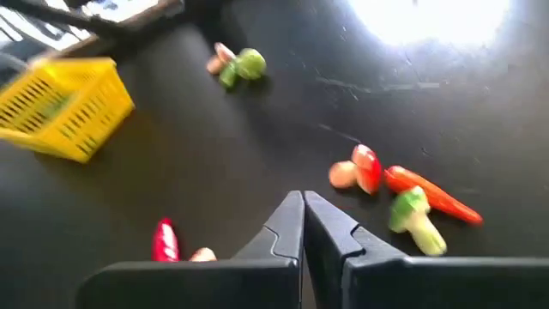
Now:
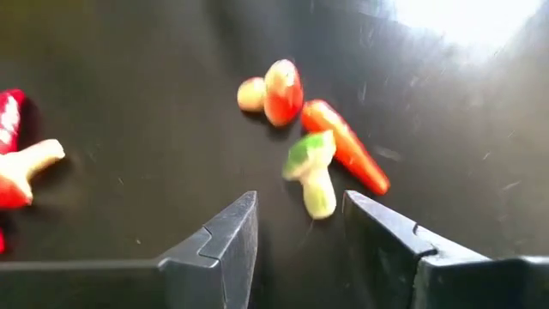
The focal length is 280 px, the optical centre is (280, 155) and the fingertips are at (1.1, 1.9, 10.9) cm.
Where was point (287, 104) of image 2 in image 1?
[373, 174]
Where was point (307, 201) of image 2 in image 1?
[421, 245]
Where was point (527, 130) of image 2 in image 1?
out of view
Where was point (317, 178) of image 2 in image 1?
[424, 224]
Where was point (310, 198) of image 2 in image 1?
[422, 242]
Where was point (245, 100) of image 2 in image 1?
[337, 180]
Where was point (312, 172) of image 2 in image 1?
[419, 220]
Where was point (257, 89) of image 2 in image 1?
[346, 169]
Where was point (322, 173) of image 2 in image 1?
[426, 220]
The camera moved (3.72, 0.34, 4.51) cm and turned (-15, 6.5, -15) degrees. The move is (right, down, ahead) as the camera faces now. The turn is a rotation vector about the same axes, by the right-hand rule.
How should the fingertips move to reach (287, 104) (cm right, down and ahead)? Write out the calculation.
Match in image 1: (373, 174)
Lens distortion: small
Corrected for the turn = (373, 174) rotated by (15, -6.5, 15) degrees = (341, 120)
Disparity in x = 341 − 287 = 54 px
Pixels from centre = 341 − 280 = 61 px
Depth = (focal length × move right − pixels from centre × move ahead) / disparity = (280 × 3.72 − 61 × 4.51) / 54 = (1041.6 − 275.11) / 54 = 766.49 / 54 = 14.2 cm
Right of the camera = (x − centre x) × depth / focal length = (287 − 280) × 14.2 / 280 = 0.4 cm
Down from the camera = (y − centre y) × depth / focal length = (104 − 155) × 14.2 / 280 = -2.6 cm
From the fingertips = (right, down, depth) − fingertips = (0.4, -2.6, 14.2) − (1.1, 1.9, 10.9) = (-0.7, -4.5, 3.3) cm
If I closed now, would that point be between the fingertips? no
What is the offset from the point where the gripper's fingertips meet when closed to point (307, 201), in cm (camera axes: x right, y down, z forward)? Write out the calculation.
Match in image 1: (421, 245)
Lens distortion: small
Corrected for the turn = (421, 245) rotated by (15, -6.5, 15) degrees = (361, 193)
Disparity in x = 361 − 307 = 54 px
Pixels from centre = 361 − 280 = 81 px
Depth = (focal length × move right − pixels from centre × move ahead) / disparity = (280 × 3.72 − 81 × 4.51) / 54 = (1041.6 − 365.31) / 54 = 676.29 / 54 = 12.5 cm
Right of the camera = (x − centre x) × depth / focal length = (307 − 280) × 12.5 / 280 = 1.2 cm
Down from the camera = (y − centre y) × depth / focal length = (201 − 155) × 12.5 / 280 = 2.1 cm
From the fingertips = (right, down, depth) − fingertips = (1.2, 2.1, 12.5) − (1.1, 1.9, 10.9) = (0.1, 0.2, 1.6) cm
If I closed now, would that point be between the fingertips? maybe
